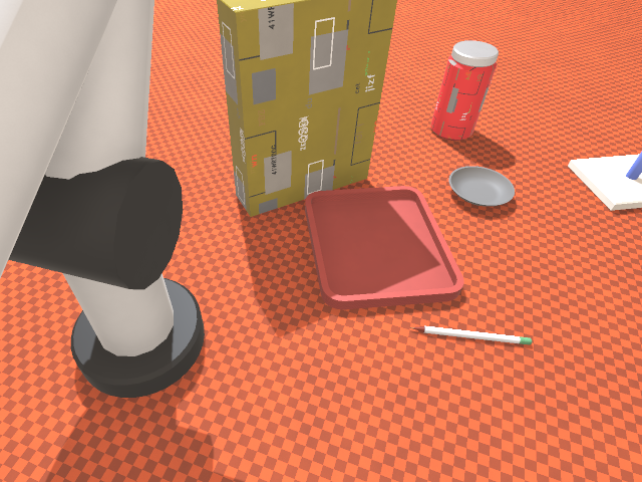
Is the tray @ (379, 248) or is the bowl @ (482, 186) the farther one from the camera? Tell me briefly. That would be the bowl.
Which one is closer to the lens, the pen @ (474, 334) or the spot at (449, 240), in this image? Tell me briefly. Should be the pen @ (474, 334).
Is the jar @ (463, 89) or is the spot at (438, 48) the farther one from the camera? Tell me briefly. It would be the spot at (438, 48).
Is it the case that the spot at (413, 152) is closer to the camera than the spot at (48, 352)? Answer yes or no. No
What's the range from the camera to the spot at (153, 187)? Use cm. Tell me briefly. Around 32.4 cm.
